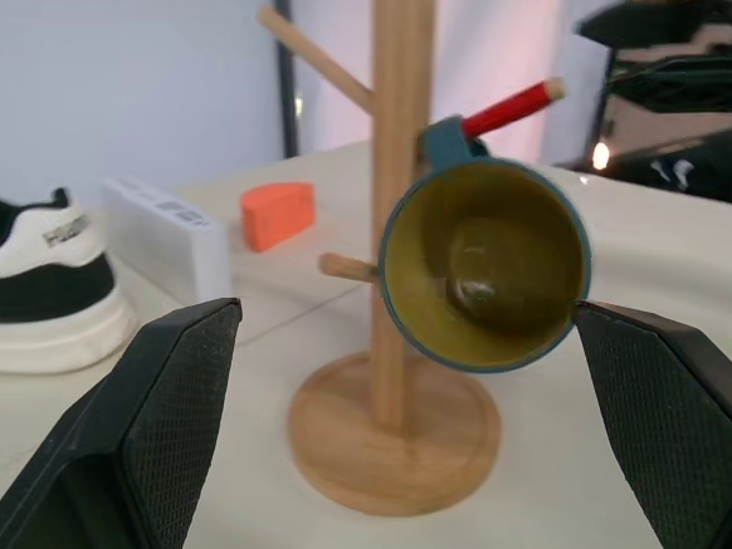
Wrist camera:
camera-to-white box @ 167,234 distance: 39.6 cm
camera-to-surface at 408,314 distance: 19.4 cm
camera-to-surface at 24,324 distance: 31.7 cm
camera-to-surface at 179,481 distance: 7.0 cm
